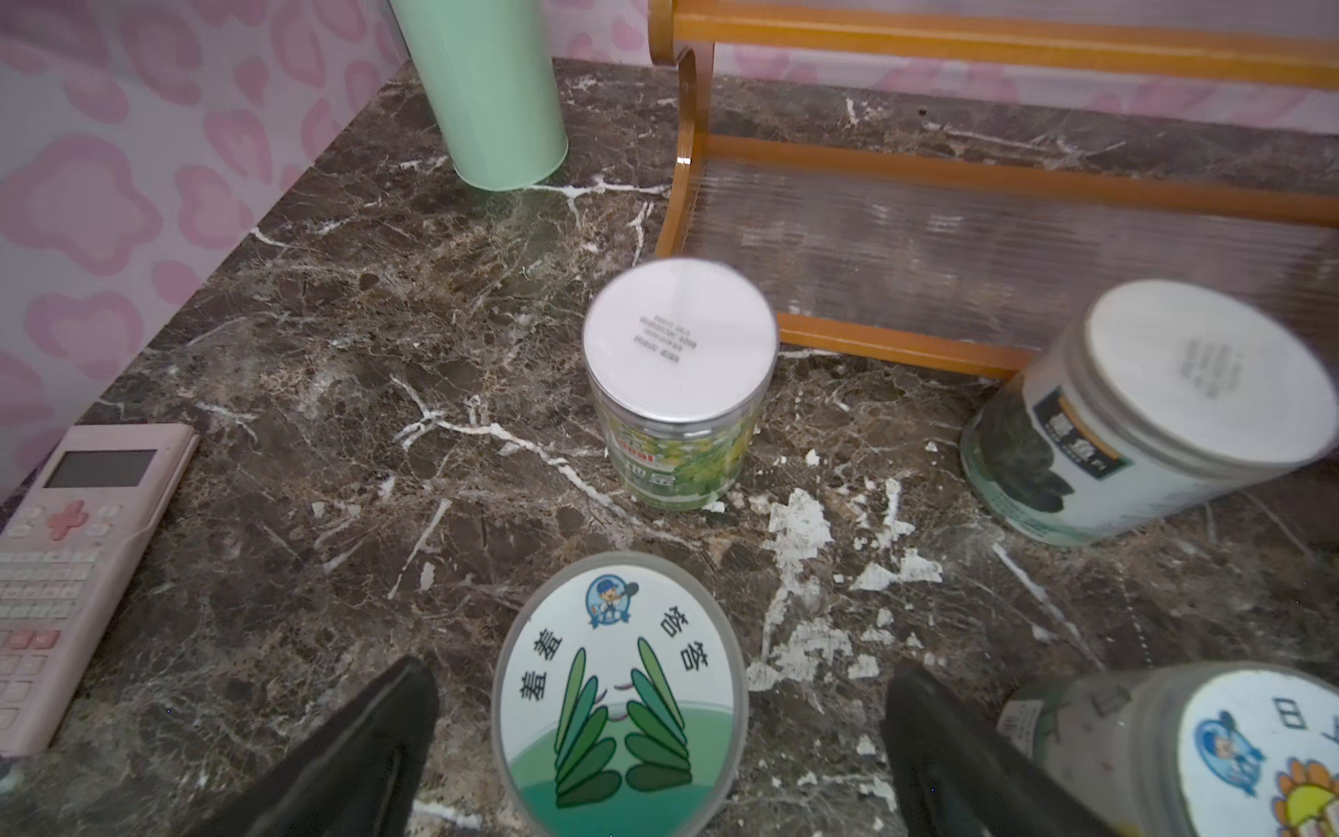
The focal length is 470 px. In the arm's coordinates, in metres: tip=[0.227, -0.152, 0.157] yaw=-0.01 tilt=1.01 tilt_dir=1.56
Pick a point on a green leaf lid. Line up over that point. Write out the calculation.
Green leaf lid: pixel (621, 692)
Where the gripper would land: (656, 692)
Gap right in the picture ≈ -0.011 m
Gap up in the picture ≈ 0.000 m
Picture right, in the arm's axes = (cos(yaw), sin(yaw)) = (cos(-0.01), sin(-0.01)) = (1.000, -0.010)
Picture up, in the arm's axes = (-sin(yaw), cos(yaw)) = (0.010, 1.000)
Move = gap right * picture right + gap up * picture up = -0.011 * (1.000, -0.010) + 0.000 * (0.010, 1.000) = (-0.011, 0.000) m
Target = tip + move = (0.227, -0.152) + (-0.011, 0.000) = (0.216, -0.152) m
Length of the move = sqrt((-0.011)^2 + 0.000^2) = 0.011 m
Lined up before the move (within 0.02 m)? 0.011 < 0.02, so yes
